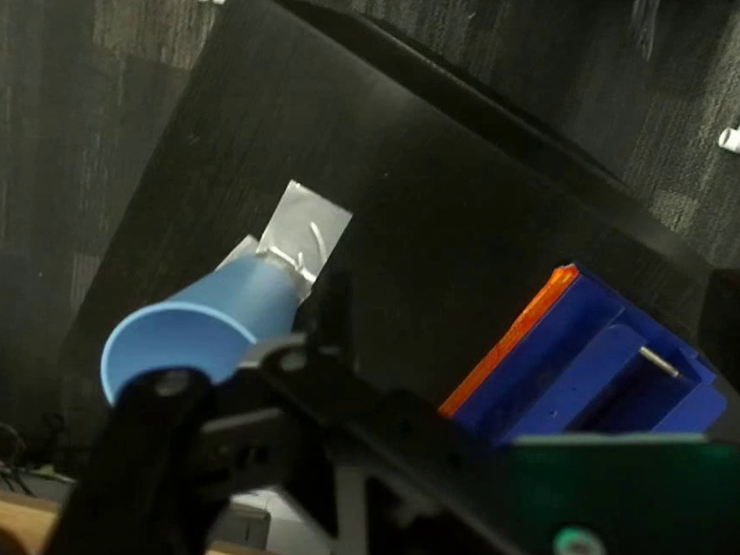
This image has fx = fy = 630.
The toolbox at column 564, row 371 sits 37.8 cm from the camera.
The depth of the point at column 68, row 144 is 155.7 cm.
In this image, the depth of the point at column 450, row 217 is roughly 42.7 cm.
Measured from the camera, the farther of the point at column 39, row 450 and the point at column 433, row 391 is the point at column 39, row 450.
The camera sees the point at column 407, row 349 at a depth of 46.8 cm.
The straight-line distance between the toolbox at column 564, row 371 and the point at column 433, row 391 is 12.6 cm.
